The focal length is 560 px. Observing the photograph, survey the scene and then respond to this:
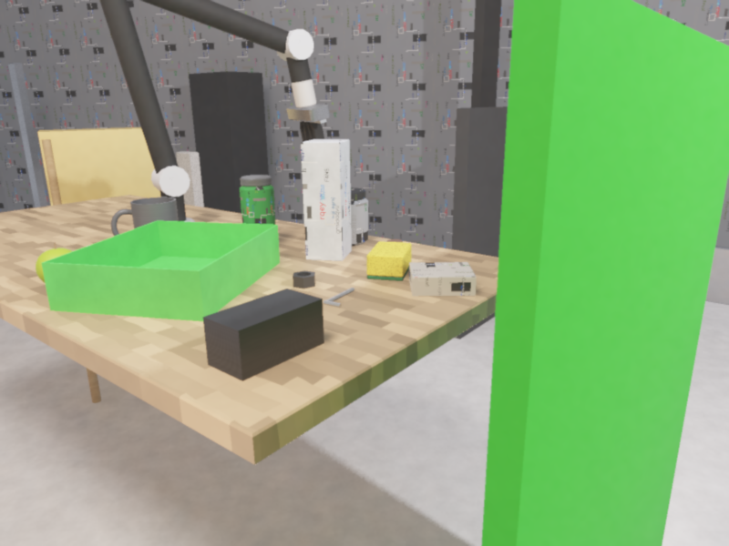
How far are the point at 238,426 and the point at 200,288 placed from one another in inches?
10.06

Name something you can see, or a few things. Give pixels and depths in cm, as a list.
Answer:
- box [326,199]: 91.6 cm
- bin [163,284]: 68.5 cm
- jar [257,199]: 99.4 cm
- block [263,332]: 54.9 cm

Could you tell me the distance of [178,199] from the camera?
108.6 cm

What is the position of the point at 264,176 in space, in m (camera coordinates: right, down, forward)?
(-0.180, -0.174, 1.007)

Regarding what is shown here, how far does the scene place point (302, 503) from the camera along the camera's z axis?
4.421 feet

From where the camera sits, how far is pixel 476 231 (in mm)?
2198

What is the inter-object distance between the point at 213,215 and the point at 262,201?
0.40 metres

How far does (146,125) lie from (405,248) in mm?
547

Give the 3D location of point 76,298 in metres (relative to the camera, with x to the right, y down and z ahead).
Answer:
(-0.372, 0.034, 0.719)

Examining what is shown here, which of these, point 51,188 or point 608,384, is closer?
point 608,384

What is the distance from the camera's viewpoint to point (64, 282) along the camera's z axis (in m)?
0.71

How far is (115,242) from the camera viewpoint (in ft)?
2.79

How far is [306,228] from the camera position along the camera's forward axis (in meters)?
0.94

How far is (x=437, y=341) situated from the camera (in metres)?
0.67

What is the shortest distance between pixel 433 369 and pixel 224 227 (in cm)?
125.7

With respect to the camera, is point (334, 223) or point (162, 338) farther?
point (334, 223)

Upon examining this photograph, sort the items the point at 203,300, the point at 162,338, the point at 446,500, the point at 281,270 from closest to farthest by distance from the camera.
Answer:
the point at 162,338 < the point at 203,300 < the point at 281,270 < the point at 446,500

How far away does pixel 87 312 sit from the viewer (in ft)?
2.37
